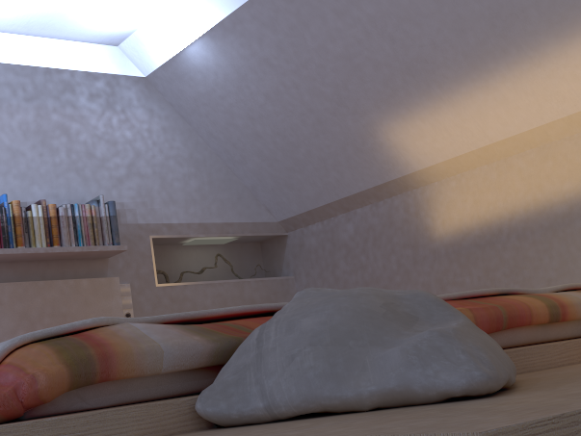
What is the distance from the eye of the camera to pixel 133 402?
1.41 meters

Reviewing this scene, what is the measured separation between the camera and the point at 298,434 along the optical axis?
1.00 m

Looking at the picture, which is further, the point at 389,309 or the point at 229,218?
the point at 229,218

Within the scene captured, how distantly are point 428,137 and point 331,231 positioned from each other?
3.42 ft

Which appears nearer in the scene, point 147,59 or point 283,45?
point 283,45

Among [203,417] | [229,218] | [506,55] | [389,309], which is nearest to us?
[203,417]

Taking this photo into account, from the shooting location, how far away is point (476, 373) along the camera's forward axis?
1197 millimetres

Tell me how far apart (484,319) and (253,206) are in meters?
3.54

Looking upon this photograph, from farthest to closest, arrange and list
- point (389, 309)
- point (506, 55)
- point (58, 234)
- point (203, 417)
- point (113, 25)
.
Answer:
1. point (113, 25)
2. point (58, 234)
3. point (506, 55)
4. point (389, 309)
5. point (203, 417)

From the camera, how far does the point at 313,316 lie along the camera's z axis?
1.42 meters

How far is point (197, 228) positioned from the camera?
5090 millimetres

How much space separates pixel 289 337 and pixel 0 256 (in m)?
3.09

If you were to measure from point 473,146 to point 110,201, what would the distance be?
1.88 metres

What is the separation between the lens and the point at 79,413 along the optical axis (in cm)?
127

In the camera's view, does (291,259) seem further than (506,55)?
Yes

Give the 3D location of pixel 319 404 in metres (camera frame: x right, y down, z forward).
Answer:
(0.04, 0.27, 1.25)

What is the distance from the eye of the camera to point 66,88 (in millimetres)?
4751

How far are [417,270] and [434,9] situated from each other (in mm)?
1453

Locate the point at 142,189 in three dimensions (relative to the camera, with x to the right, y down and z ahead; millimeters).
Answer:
(-859, -168, 4911)

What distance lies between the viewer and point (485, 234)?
434 cm

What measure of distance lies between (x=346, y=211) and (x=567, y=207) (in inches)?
56.6

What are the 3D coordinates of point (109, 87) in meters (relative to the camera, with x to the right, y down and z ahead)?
(-1.05, -0.76, 4.93)

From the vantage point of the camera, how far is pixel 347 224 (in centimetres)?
510
